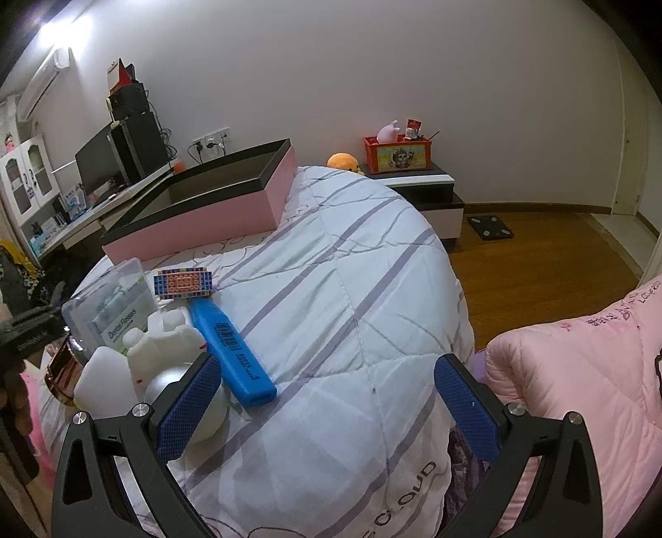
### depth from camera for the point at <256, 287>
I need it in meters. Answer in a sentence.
The point at <256, 287> appears at a camera distance of 0.195 meters.

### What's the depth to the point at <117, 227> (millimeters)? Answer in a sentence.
From the lens, the point at <117, 227> is about 297 millimeters away.

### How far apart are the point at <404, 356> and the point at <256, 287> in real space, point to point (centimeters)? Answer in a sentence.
The distance from the point at <404, 356> to the point at <256, 287> is 12.2 centimeters.

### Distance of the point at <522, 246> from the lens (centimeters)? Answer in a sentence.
The point at <522, 246> appears at a camera distance of 118.7 centimeters.

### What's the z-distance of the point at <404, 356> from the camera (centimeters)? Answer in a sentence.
The distance from the camera to the point at <404, 356> is 13.0 centimeters.

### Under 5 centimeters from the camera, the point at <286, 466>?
No.

